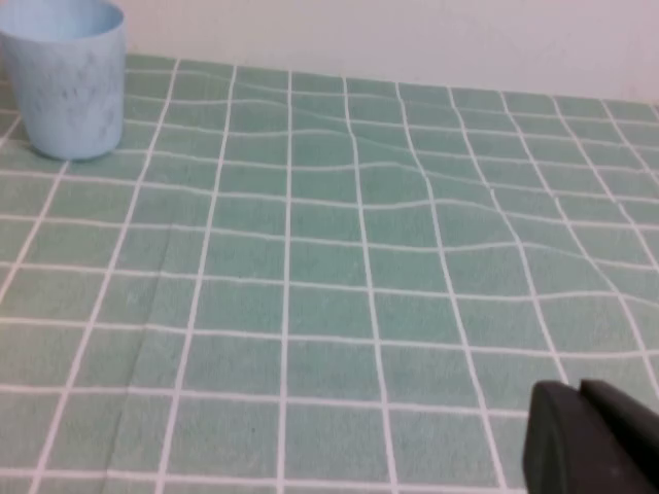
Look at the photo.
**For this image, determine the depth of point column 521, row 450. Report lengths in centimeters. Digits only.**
29.8

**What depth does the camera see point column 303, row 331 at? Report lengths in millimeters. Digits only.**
334

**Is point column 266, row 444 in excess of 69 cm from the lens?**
Nope.

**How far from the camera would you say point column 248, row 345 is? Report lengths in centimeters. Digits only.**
32.2

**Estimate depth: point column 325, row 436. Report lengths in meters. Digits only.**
0.288

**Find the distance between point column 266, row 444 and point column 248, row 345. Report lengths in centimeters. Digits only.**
5.8

